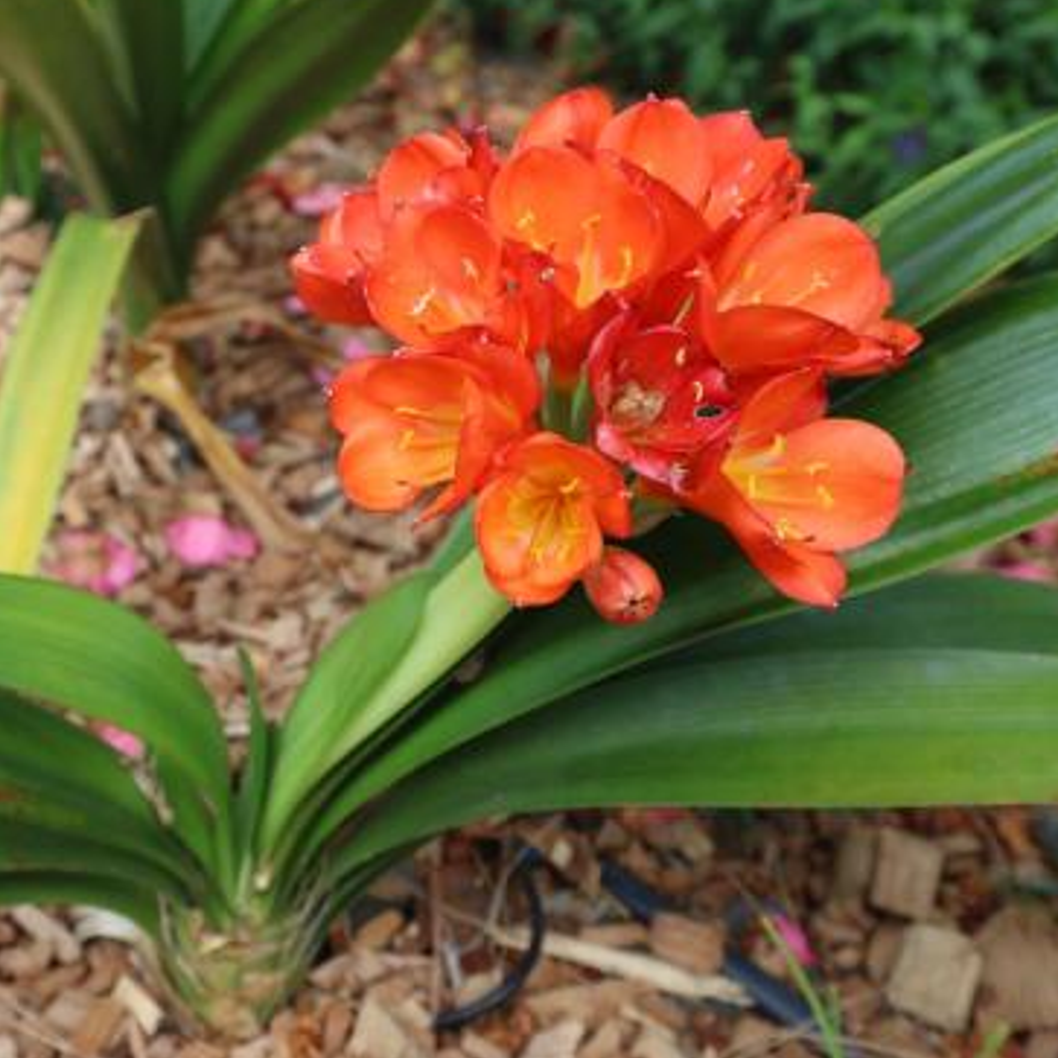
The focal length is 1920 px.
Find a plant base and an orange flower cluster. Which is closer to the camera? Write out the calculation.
Plant base: at (231, 972), depth ~ 73.2 cm
Orange flower cluster: at (613, 345), depth ~ 51.2 cm
Comparison: 51.2 < 73.2
Answer: orange flower cluster
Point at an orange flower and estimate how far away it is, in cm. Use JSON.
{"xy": [800, 488], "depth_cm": 53.7}
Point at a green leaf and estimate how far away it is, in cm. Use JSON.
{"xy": [957, 494], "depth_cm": 59.6}
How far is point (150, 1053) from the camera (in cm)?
75.9
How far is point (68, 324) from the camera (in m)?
0.815
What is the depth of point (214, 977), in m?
0.736
